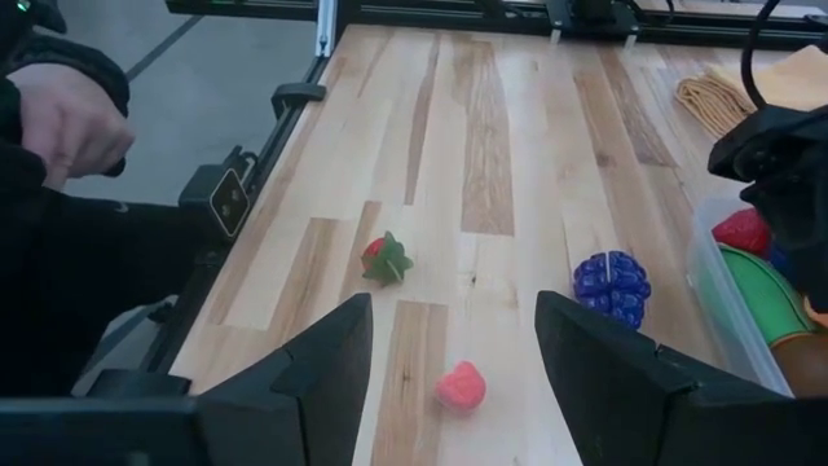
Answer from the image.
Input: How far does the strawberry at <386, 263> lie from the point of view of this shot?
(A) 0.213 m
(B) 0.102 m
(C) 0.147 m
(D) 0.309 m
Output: D
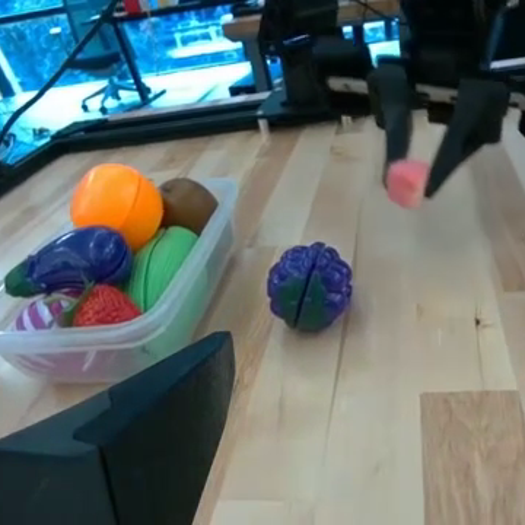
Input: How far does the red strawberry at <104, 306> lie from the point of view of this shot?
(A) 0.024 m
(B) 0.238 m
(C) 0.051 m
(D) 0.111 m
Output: B
